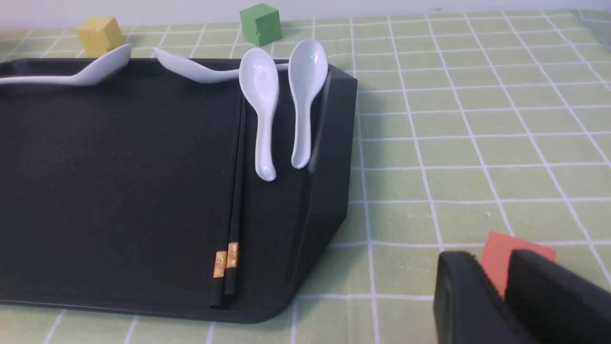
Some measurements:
Is a white spoon in the frame? Write 1 for yes and 0 for no.
Answer:
1
Not the pixel distance, the real one: how far is the tray near (119,167) from pixel (285,131)?
Answer:
~14.0 cm.
